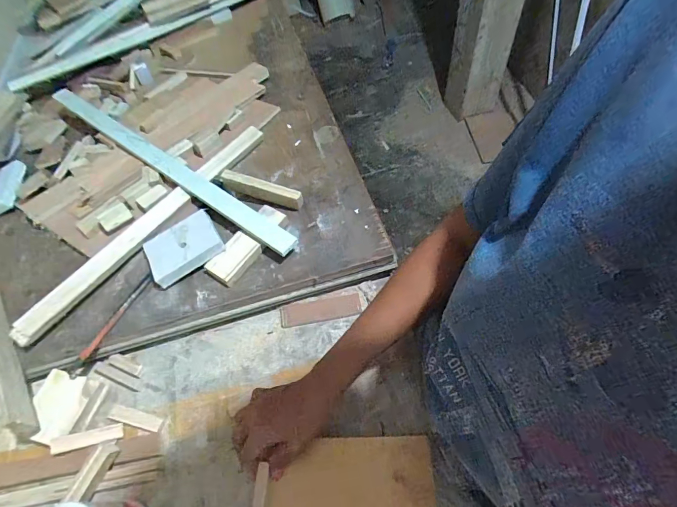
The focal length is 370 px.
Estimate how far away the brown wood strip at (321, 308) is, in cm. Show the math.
Opposite edges: (280, 316), (362, 302)
Real span ≈ 11.8 cm
Span in pixels = √((362 - 280)² + (316 - 302)²) = 83 px
Distance = focal length × real span / span in pixels = 370 × 11.8 / 83 = 52.6 cm
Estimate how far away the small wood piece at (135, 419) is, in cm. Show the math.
Opposite edges: (110, 410), (160, 426)
Real span ≈ 6.6 cm
Span in pixels = √((160 - 110)² + (426 - 410)²) = 52 px
Distance = focal length × real span / span in pixels = 370 × 6.6 / 52 = 47.0 cm
